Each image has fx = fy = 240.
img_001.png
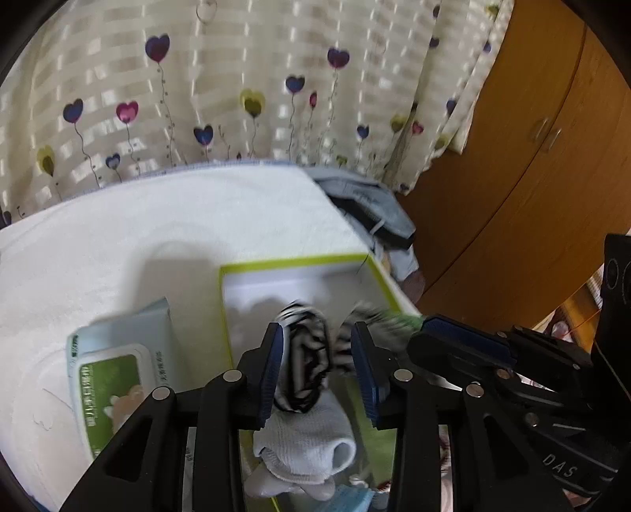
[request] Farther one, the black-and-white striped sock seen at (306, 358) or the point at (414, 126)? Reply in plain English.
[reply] Comparing the black-and-white striped sock seen at (306, 358) with the point at (414, 126), the object at greater depth is the point at (414, 126).
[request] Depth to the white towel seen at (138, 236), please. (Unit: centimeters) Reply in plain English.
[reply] The white towel seen at (138, 236) is at a depth of 22.7 cm.
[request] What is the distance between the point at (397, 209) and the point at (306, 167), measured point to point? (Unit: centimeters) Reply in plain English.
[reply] In the real scene, the point at (397, 209) and the point at (306, 167) are separated by 27.7 cm, point to point.
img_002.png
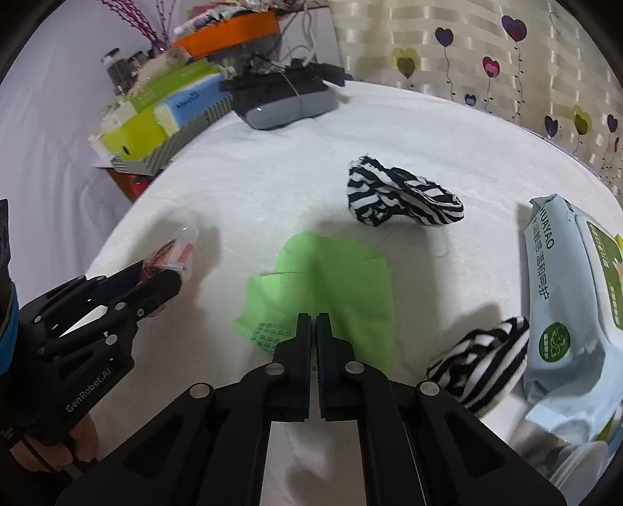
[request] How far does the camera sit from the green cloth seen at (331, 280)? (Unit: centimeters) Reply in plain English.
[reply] The camera is separated from the green cloth seen at (331, 280) by 13.7 cm.
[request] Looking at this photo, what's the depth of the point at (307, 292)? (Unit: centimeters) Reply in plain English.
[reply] From the lens, the point at (307, 292) is about 13.7 cm away.
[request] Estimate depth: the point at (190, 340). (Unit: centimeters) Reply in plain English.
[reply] The distance between the camera and the point at (190, 340) comes out to 14.7 cm.
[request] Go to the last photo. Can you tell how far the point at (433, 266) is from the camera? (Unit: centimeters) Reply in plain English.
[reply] The point at (433, 266) lies at roughly 14.6 cm from the camera.
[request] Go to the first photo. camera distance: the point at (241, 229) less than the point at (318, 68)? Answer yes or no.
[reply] yes
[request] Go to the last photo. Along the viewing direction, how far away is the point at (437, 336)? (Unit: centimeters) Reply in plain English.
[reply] The camera sees the point at (437, 336) at a depth of 12.3 cm.
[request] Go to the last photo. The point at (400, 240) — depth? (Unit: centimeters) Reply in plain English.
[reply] The z-distance from the camera to the point at (400, 240) is 16.1 cm.
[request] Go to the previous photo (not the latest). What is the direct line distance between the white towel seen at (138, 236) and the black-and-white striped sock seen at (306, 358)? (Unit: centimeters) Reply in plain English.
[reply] A string stretched from the white towel seen at (138, 236) to the black-and-white striped sock seen at (306, 358) would measure 23.6 cm.
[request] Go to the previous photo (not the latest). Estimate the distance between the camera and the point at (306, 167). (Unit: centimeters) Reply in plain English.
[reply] Relative to the camera, the point at (306, 167) sits at a depth of 62.2 cm.
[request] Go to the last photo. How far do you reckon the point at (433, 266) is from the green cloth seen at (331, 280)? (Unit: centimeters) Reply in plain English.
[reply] The straight-line distance between the point at (433, 266) and the green cloth seen at (331, 280) is 7.2 cm.
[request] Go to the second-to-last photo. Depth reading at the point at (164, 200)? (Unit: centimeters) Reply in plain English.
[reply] In camera coordinates, the point at (164, 200) has a depth of 27.0 cm.
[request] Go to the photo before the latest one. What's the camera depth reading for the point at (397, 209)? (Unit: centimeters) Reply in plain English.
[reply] Judging by eye, the point at (397, 209) is 63.4 cm from the camera.
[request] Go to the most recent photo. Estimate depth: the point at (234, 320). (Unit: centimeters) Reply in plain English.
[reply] From where the picture was taken, the point at (234, 320) is about 15.0 cm away.
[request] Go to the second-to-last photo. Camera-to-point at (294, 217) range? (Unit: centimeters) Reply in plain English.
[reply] The z-distance from the camera to the point at (294, 217) is 31.5 cm.
